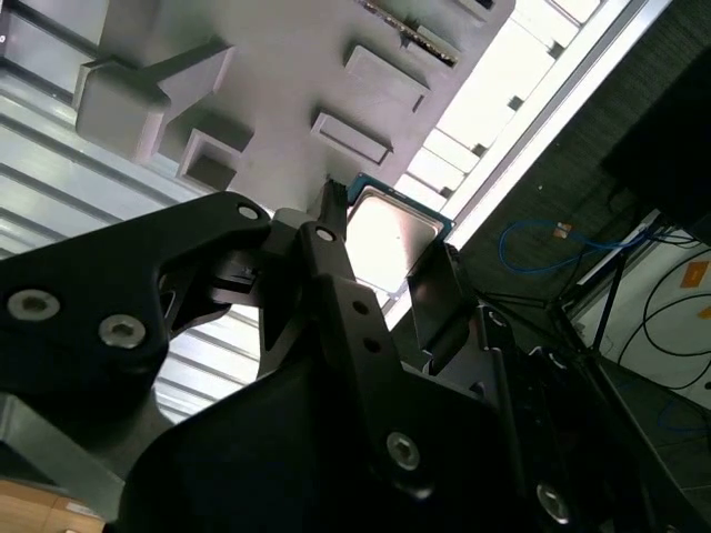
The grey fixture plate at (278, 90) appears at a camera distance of 30 cm.
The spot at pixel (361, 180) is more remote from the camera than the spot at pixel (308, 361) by 6 cm.
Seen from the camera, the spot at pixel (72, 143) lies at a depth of 32 cm.
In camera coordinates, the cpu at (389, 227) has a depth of 15 cm.
